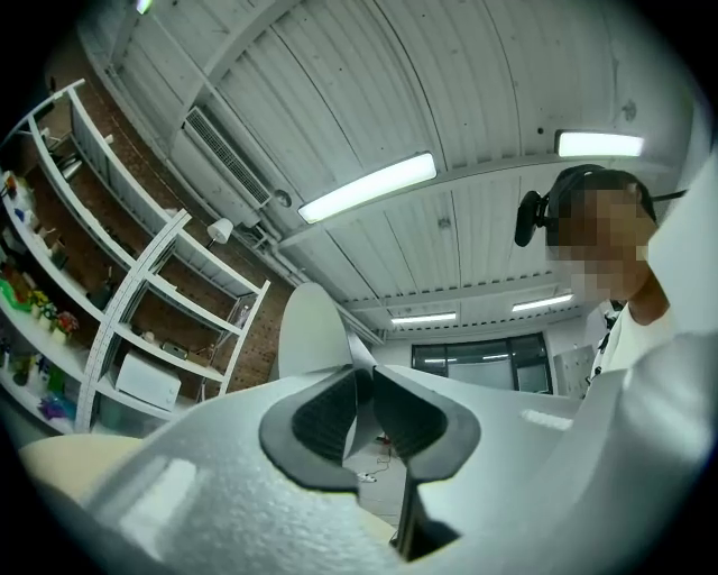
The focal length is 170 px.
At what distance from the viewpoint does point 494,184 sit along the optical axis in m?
1.178

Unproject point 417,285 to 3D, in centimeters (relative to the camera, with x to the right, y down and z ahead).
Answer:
(93.2, 3.1, 262.9)

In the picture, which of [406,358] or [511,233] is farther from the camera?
[406,358]

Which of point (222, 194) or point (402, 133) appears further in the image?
point (222, 194)

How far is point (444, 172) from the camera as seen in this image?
4.026 ft

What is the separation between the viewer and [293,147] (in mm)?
1254

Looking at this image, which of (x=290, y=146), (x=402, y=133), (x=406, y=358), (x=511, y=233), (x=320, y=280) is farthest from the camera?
(x=406, y=358)

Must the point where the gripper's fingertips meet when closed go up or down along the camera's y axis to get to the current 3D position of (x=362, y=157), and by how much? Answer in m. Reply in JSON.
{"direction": "up", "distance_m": 1.157}

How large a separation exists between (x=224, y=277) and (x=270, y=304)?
89.0cm

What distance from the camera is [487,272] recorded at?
6.821 feet

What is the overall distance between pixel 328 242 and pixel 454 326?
11.468 ft

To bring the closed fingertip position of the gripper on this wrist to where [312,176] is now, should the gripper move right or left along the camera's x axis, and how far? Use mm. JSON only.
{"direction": "left", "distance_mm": 476}

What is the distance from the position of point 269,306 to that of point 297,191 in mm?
1523

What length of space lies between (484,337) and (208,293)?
5194mm

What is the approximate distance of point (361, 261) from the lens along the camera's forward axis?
2408 millimetres

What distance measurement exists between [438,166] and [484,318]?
3356 mm

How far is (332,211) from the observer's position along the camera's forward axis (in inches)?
54.14

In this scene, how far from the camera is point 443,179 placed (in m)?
1.178

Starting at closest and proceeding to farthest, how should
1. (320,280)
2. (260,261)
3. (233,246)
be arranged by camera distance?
1. (233,246)
2. (260,261)
3. (320,280)

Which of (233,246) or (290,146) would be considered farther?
(233,246)

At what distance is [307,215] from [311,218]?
44mm

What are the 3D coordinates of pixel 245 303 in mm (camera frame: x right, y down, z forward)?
(-1208, 210, 1581)

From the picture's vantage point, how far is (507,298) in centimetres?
249.6

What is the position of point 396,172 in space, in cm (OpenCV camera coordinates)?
(25.6, -77.7, 104.1)

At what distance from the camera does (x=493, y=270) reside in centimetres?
201.8

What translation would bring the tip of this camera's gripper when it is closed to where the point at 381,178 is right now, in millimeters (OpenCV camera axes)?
(151, -811, 980)

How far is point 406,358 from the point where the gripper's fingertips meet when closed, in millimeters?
4569
